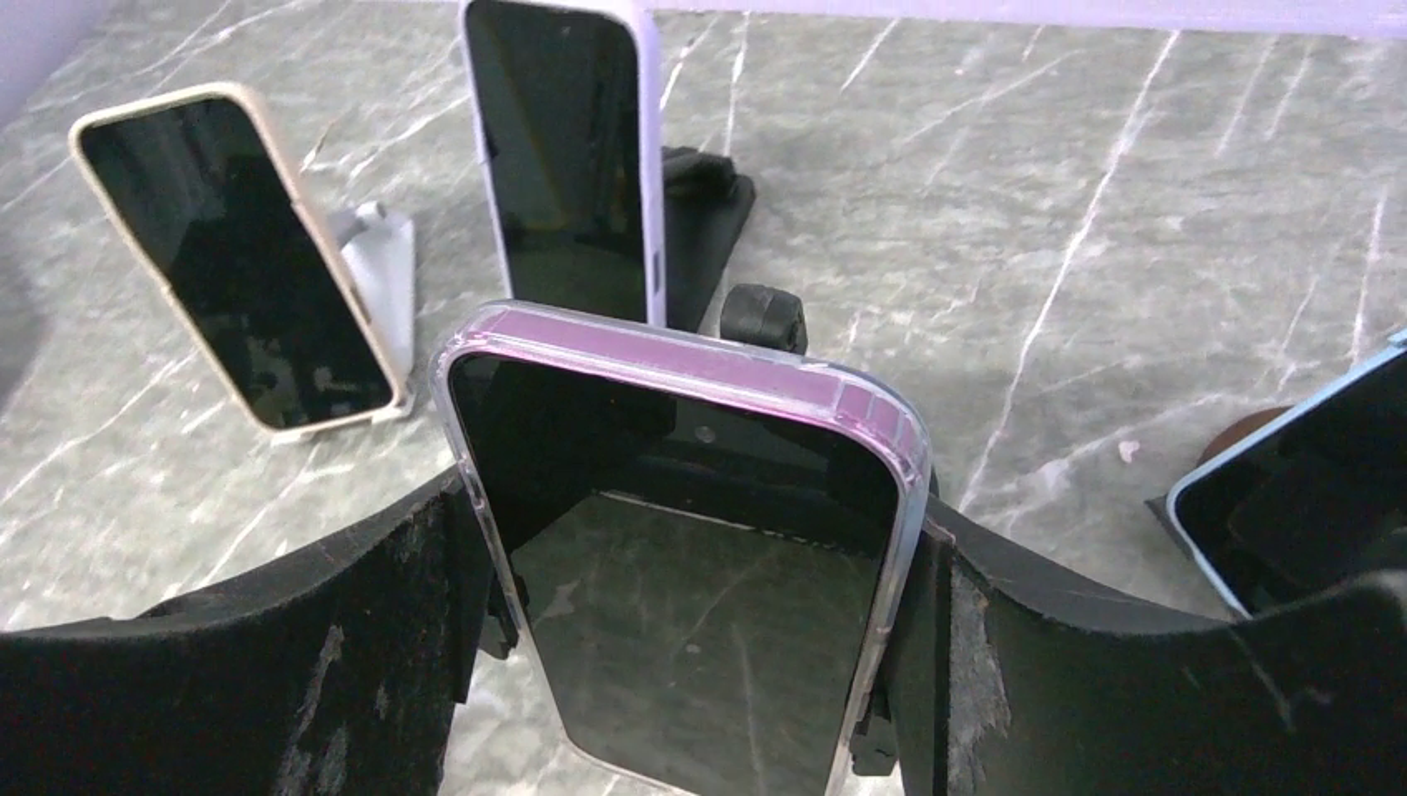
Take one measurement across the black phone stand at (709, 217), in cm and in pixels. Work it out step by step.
Real size ≈ 7.7 cm
Endpoints: (709, 153), (709, 304)
Size in pixels = 304 − 153 = 151 px
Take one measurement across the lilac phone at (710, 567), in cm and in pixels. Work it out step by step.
Real size ≈ 7.2 cm
Endpoints: (480, 521), (896, 604)
Size in pixels = √((896 − 480)² + (604 − 521)²) = 424 px
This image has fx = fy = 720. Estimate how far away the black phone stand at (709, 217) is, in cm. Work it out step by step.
Depth = focal length × real size ÷ size in pixels = 720 × 7.7 ÷ 151 = 36.7 cm
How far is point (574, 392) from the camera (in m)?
0.10
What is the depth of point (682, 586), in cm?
12.5
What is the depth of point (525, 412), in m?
0.11
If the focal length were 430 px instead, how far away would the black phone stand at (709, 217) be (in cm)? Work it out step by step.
Depth = focal length × real size ÷ size in pixels = 430 × 7.7 ÷ 151 = 21.9 cm
